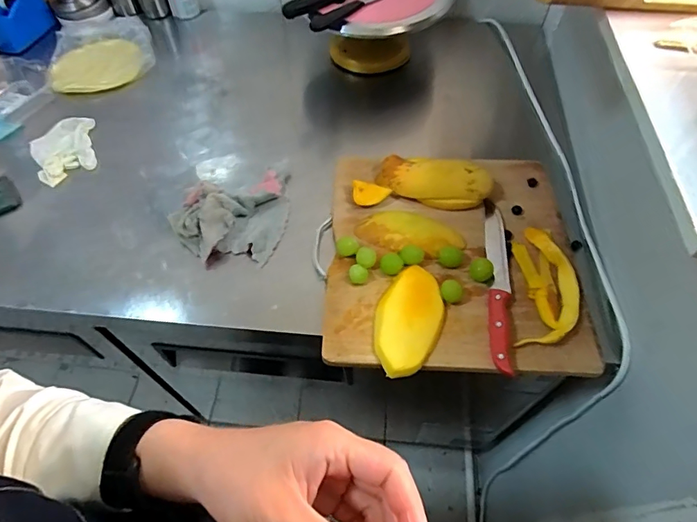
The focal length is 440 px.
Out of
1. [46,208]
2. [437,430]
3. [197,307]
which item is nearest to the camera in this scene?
[197,307]

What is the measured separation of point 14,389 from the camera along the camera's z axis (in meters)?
0.319

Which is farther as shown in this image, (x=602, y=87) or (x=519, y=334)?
(x=602, y=87)

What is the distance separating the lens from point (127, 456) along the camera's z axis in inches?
10.05

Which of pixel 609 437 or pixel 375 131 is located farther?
pixel 375 131

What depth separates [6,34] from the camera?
89.2cm

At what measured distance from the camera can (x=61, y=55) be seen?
34.90 inches

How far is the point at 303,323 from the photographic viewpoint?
1.898 feet

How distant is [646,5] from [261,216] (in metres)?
0.519

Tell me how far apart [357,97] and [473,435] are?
780 millimetres

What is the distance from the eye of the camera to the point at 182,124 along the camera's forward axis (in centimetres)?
80.1

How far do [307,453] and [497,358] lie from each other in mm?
353

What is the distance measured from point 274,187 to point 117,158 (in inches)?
11.88

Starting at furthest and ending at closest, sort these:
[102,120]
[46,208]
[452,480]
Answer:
[452,480] > [102,120] > [46,208]

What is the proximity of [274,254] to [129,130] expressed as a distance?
1.349 ft

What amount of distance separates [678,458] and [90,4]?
4.353 feet

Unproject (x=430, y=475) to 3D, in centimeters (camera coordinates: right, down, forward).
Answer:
(21.9, 57.4, 117.5)

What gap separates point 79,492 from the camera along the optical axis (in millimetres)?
263

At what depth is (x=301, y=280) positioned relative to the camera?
0.615 m

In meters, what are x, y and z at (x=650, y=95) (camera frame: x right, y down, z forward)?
(0.333, -0.182, 0.485)

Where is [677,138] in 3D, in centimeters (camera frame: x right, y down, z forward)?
(37.0, -13.8, 49.5)

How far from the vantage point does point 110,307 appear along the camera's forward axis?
60.0 cm
